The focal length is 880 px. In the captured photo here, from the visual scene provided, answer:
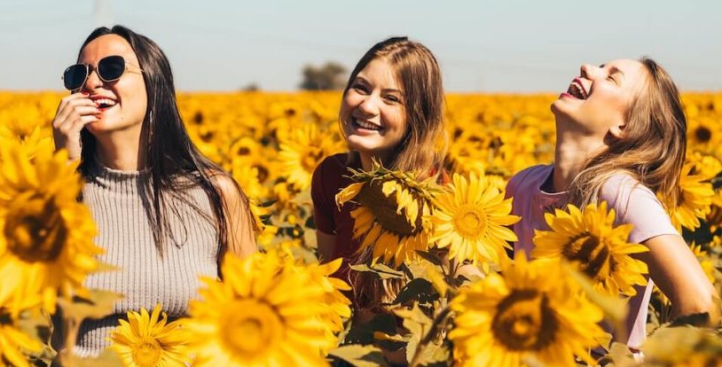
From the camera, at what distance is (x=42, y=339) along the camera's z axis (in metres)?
1.52

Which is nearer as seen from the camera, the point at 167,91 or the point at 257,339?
the point at 257,339

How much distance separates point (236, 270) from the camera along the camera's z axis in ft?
4.76

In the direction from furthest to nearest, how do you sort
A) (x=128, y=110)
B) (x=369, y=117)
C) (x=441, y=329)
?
1. (x=369, y=117)
2. (x=128, y=110)
3. (x=441, y=329)

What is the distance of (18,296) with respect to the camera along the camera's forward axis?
4.65 feet

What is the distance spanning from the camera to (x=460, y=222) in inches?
90.7

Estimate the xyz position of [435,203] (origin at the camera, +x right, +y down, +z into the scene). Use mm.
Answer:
(195, 52, 2299)

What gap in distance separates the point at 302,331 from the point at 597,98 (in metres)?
1.71

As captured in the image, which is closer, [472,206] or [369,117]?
[472,206]

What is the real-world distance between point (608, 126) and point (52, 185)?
1993 mm

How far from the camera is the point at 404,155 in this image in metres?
3.36

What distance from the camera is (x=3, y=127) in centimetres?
685

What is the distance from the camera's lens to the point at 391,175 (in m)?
2.37

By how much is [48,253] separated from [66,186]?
129mm

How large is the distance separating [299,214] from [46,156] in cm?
411

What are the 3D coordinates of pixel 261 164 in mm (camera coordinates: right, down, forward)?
(-729, -139, 6476)

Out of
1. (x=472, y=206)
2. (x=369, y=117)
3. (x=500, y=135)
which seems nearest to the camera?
(x=472, y=206)

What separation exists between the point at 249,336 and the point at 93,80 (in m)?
1.56

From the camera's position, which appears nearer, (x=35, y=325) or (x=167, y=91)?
(x=35, y=325)

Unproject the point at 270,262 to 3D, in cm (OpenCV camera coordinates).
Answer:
(-15, 14, 151)

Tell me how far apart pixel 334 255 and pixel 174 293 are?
0.91m

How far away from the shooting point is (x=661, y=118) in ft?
9.48

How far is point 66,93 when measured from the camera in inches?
853
